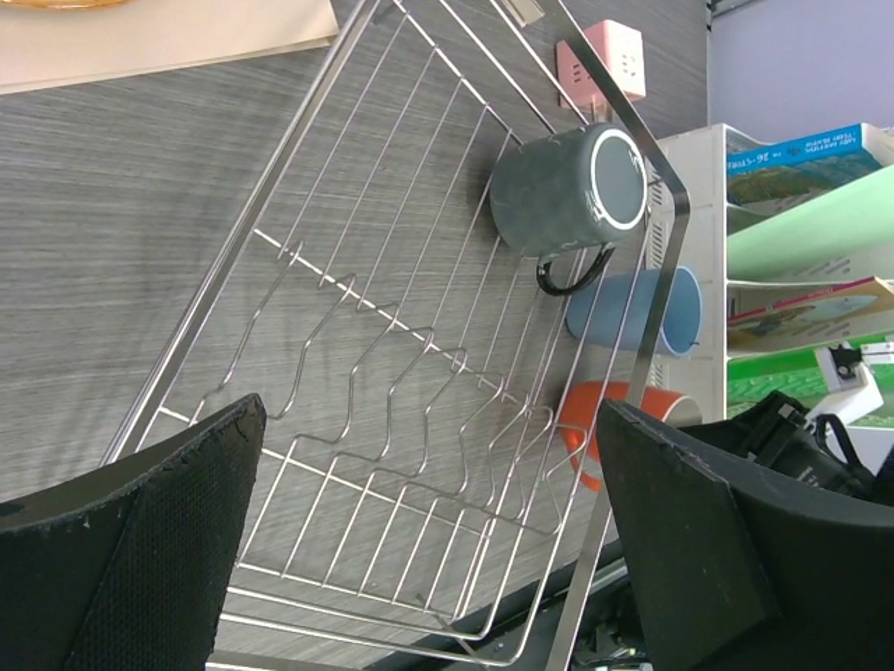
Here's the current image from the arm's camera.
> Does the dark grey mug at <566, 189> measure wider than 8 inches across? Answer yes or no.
No.
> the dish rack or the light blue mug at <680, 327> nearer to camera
The dish rack.
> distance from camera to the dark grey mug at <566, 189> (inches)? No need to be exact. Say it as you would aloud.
Fifteen inches.
